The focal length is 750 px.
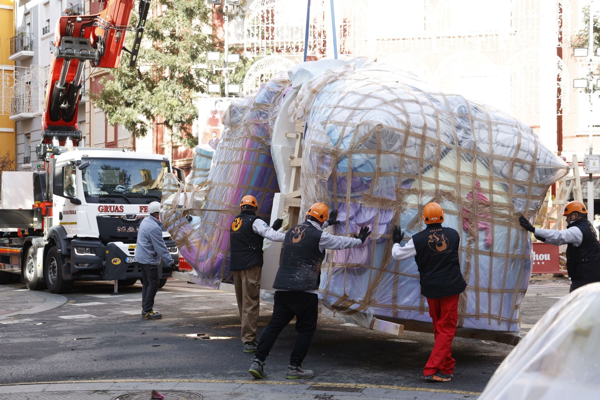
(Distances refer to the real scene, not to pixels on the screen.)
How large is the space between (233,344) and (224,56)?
51.9ft

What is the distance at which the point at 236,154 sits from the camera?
31.4 ft

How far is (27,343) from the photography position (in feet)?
29.6

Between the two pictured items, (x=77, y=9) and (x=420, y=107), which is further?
(x=77, y=9)

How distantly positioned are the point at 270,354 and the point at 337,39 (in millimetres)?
18015

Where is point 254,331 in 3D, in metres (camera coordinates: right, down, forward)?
(-0.50, 1.45, 8.24)

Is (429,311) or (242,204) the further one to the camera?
(242,204)

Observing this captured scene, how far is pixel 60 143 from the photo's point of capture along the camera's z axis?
17047 mm

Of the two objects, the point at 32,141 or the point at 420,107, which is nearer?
the point at 420,107

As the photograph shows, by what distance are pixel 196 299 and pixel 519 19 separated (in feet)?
48.2

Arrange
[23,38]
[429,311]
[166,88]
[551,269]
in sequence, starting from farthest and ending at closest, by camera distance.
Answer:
[23,38]
[166,88]
[551,269]
[429,311]

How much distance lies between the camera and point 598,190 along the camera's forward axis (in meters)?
23.3

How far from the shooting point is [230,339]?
917 centimetres

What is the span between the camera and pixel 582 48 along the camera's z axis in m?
20.1

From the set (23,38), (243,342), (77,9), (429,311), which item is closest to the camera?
(429,311)

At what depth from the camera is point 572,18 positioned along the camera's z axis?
2356 cm

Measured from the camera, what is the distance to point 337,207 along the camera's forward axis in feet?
23.6

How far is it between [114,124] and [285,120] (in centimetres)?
1577

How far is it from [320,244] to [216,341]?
2.78m

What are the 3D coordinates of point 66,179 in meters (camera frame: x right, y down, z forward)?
(-4.49, -0.39, 14.37)

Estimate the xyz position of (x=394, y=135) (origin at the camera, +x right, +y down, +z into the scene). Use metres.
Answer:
(0.88, -0.60, 6.92)

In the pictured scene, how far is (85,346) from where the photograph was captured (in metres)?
8.76

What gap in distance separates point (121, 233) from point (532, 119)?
46.2ft
